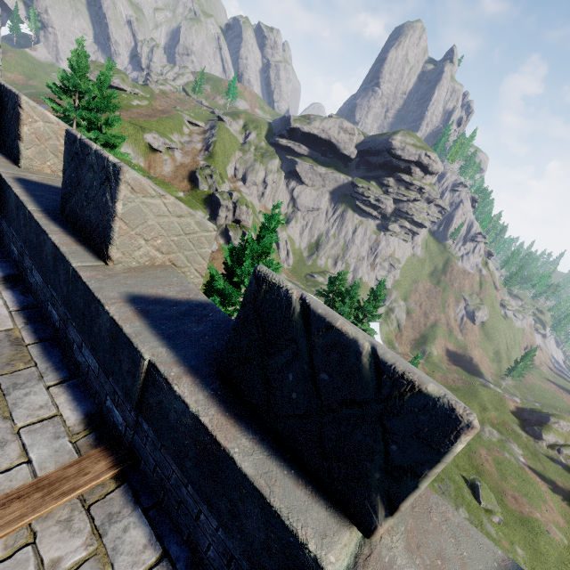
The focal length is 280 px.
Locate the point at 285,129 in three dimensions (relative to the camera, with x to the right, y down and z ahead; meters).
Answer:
(0.12, -42.70, 78.31)

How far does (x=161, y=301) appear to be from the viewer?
2.63 m

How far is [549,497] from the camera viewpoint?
148 feet

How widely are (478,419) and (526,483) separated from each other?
12.4m

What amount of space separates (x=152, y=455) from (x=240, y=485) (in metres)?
0.95

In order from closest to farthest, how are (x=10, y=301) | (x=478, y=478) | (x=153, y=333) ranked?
(x=153, y=333), (x=10, y=301), (x=478, y=478)

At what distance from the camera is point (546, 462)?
51594mm

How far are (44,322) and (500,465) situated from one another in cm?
6405

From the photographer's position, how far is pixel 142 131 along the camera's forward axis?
167 ft

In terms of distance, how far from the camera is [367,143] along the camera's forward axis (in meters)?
79.5

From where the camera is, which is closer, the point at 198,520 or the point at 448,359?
the point at 198,520

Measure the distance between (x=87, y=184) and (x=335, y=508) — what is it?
3439 mm

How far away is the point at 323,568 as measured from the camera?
1320 mm

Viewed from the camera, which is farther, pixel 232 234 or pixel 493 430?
pixel 493 430

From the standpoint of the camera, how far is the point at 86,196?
9.55ft

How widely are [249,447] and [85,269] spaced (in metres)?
2.19

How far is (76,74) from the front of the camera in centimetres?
2491

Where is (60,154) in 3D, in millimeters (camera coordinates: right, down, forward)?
(-3508, -2035, 4445)

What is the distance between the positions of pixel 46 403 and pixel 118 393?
0.77 meters

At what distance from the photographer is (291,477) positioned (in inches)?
64.1

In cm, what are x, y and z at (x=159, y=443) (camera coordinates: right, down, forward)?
(-91, 115, 206)

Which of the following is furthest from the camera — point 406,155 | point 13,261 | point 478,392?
point 406,155

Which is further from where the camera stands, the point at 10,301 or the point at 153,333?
the point at 10,301
